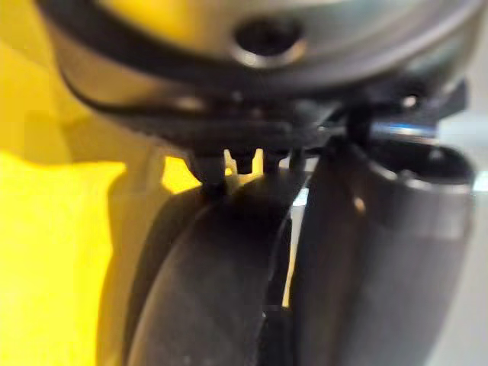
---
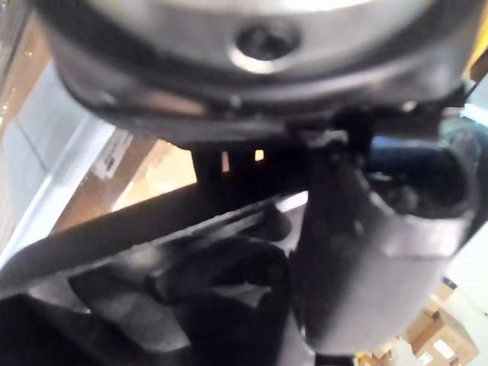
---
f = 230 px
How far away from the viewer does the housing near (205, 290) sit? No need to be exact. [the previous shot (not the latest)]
I'd estimate 0.06 m.
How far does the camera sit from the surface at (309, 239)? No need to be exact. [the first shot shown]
Somewhere near 0.06 m.
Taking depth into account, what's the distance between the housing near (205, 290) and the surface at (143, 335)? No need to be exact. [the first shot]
Straight line: 0.02 m.
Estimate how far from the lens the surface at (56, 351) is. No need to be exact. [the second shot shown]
I'd estimate 0.09 m.
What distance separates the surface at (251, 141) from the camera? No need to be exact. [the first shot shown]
I'd estimate 0.07 m.
